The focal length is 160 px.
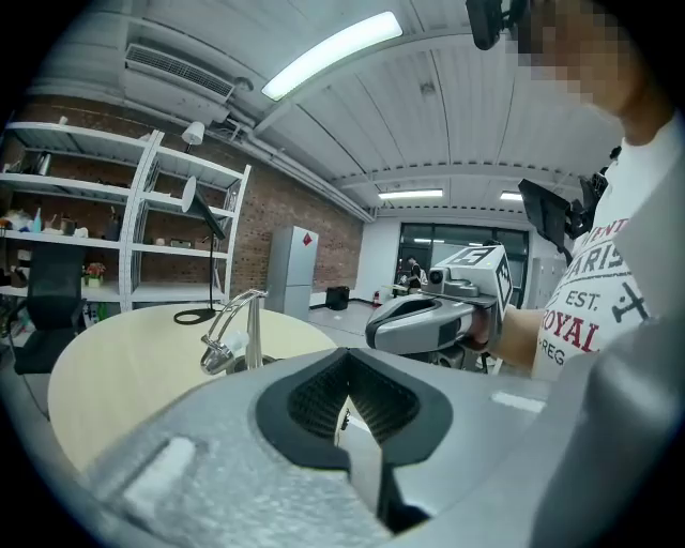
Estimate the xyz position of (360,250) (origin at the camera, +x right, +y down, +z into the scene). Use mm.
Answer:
(544, -585, 4782)

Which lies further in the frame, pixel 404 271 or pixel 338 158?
pixel 404 271

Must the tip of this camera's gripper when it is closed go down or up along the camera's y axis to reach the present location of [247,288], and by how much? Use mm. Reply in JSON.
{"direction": "down", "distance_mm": 207}

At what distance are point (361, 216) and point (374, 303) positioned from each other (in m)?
2.426

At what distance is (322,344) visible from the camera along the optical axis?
2.027ft

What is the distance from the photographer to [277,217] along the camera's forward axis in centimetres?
243.8

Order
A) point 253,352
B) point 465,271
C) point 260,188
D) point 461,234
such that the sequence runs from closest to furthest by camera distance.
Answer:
point 465,271 → point 253,352 → point 260,188 → point 461,234

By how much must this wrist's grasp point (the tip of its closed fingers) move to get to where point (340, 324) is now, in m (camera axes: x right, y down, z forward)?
(-0.026, 0.892, 2.614)

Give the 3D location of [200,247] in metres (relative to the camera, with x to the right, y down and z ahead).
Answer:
(-1.341, -0.216, 1.243)

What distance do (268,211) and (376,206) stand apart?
3050 millimetres

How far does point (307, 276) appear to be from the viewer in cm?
238.2

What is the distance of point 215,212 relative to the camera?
3.996ft

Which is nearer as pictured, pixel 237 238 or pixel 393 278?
pixel 237 238

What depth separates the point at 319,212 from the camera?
3.219 meters

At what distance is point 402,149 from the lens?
1.886 m

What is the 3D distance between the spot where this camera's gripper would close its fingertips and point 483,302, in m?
0.139

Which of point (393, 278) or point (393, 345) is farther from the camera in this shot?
point (393, 278)

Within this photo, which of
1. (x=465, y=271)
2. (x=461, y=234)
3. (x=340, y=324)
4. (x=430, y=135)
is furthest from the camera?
(x=461, y=234)

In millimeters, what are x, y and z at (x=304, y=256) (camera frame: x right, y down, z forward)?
(-536, -204, 2278)

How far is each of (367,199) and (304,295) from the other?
9.710ft

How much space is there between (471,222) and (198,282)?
5479 mm

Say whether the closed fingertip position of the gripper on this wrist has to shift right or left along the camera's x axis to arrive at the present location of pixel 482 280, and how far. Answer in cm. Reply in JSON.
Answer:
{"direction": "right", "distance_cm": 14.2}

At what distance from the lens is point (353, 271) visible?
4621 mm

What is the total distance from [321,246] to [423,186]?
2.415 metres

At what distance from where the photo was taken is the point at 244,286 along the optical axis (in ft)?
6.885

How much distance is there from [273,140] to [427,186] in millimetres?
2852

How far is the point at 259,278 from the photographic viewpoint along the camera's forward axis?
7.519 ft
